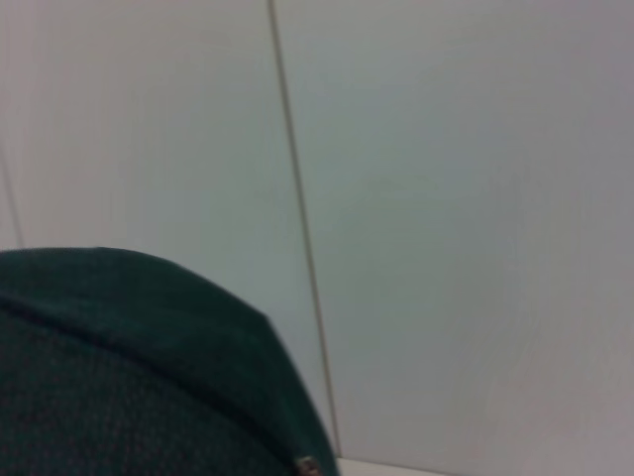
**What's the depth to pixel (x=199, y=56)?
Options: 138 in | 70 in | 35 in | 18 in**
18 in

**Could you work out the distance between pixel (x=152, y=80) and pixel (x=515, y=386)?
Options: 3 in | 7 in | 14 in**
14 in

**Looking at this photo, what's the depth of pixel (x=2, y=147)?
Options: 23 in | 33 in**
23 in

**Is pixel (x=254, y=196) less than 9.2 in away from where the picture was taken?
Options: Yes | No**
No

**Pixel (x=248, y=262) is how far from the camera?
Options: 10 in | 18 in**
18 in

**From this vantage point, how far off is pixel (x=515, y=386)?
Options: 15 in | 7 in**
15 in

